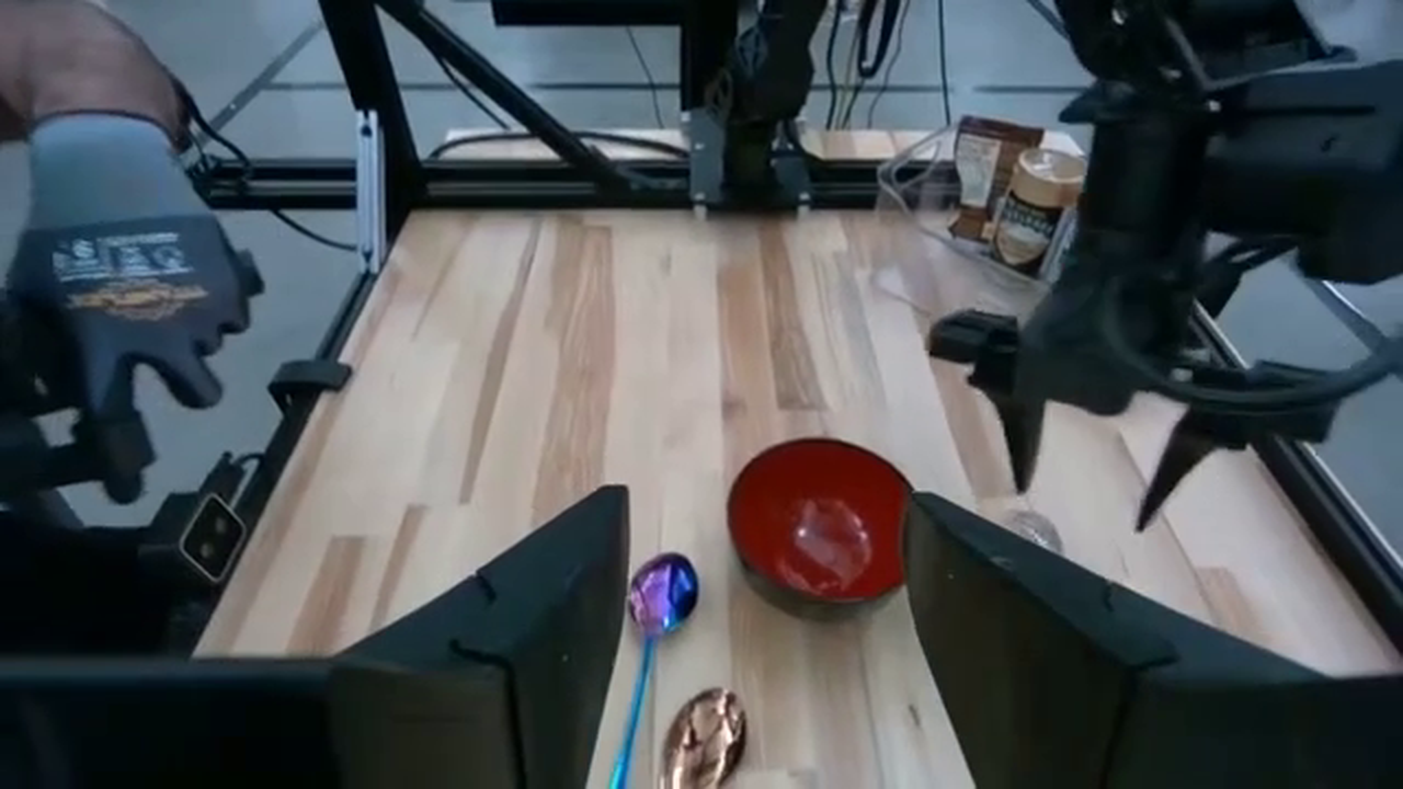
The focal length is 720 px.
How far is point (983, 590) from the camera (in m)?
0.08
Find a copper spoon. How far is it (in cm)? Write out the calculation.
Pixel: (704, 746)
Edges: (668, 734), (743, 746)
Apparent size = sqrt((743 - 668)^2 + (746 - 734)^2) = 76 px
Actual size ≈ 4.0 cm
Distance from the camera = focal length * actual size / apparent size = 720 * 4.0 / 76 = 37.9 cm
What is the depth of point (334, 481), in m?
0.51
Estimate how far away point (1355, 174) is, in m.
0.25
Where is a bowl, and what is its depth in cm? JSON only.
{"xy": [816, 505], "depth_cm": 45.2}
